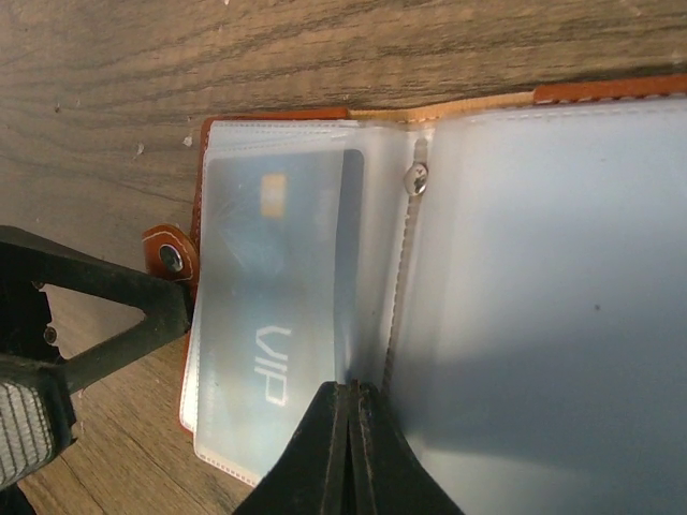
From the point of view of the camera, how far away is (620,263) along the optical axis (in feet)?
0.222

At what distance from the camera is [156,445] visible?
0.155m

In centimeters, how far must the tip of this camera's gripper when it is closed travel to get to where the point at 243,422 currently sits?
3.7

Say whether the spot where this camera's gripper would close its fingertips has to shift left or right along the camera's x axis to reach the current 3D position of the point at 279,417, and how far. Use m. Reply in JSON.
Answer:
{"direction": "left", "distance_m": 0.018}

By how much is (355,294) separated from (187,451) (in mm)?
97

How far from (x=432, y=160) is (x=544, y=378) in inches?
1.86

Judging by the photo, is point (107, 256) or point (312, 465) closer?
point (312, 465)

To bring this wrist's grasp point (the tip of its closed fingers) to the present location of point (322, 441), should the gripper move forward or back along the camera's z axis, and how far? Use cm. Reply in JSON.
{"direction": "back", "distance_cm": 2.8}

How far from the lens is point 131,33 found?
0.573 feet

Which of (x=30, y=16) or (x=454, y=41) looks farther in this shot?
(x=30, y=16)

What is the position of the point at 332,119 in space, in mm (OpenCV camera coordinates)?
(-2, -34, 103)

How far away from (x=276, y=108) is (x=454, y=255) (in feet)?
0.234

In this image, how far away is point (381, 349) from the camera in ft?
0.310

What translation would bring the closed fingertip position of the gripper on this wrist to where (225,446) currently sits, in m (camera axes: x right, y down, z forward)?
(-0.035, 0.021, 0.026)

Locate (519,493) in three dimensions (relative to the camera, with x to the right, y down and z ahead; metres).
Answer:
(0.033, 0.044, 0.078)

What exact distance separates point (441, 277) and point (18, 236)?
0.443 ft

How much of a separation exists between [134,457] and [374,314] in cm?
13.2

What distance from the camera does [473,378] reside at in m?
0.082

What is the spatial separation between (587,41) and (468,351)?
0.202 ft

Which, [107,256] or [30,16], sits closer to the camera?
[107,256]

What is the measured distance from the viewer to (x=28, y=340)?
14.0 centimetres

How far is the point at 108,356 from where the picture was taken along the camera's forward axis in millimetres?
133

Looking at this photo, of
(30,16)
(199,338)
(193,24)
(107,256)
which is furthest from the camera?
(30,16)

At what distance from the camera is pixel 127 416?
0.169 m

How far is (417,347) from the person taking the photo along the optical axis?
8.9 cm

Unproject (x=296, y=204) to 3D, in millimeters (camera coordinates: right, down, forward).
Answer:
(-11, -13, 102)

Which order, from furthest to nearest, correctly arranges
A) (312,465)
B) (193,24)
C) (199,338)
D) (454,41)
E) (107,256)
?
(107,256) → (193,24) → (199,338) → (454,41) → (312,465)
